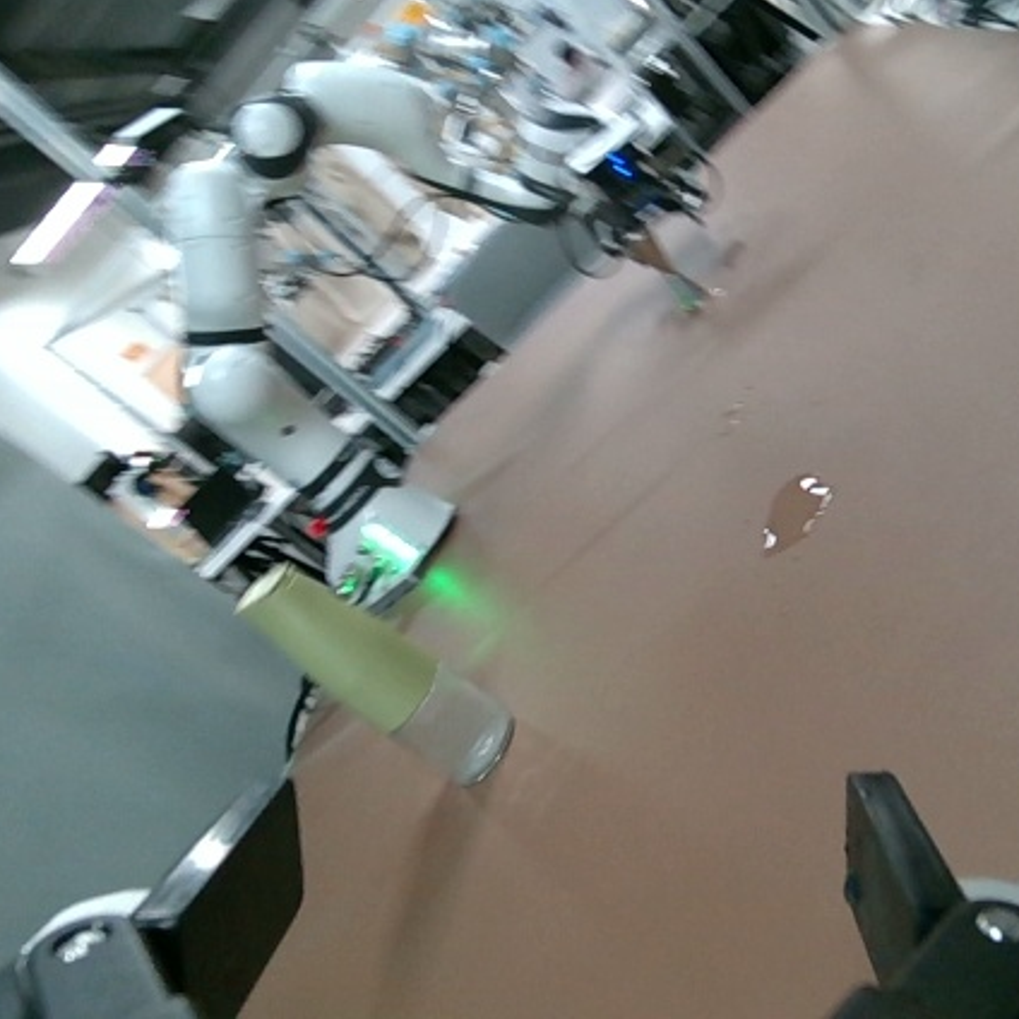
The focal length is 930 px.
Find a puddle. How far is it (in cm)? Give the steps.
Pixel: (806, 496)
Edge pixels: (766, 554), (817, 478)
Span in pixels = sqrt((817 - 766)^2 + (554 - 478)^2) = 92 px
Real span: about 7.0 cm
Depth = focal length * real span / span in pixels = 930 * 7.0 / 92 = 70.8 cm
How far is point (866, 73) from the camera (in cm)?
139.5
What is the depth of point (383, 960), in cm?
68.7
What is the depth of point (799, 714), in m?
0.542
